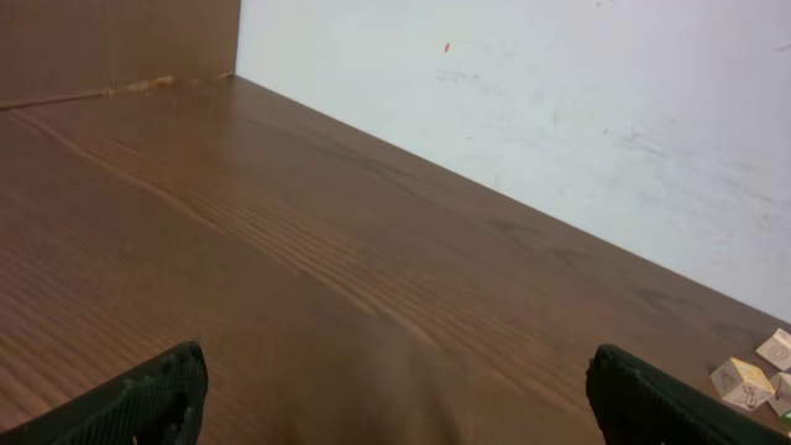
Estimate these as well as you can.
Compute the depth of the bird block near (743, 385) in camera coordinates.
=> From where the picture was taken, the bird block near (743, 385) is about 36.7 cm away.
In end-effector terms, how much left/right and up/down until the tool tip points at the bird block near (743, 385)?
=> In the plane normal to the approach direction, the tool must move to align with the bird block near (743, 385) by 31.9 cm right and 22.3 cm down.
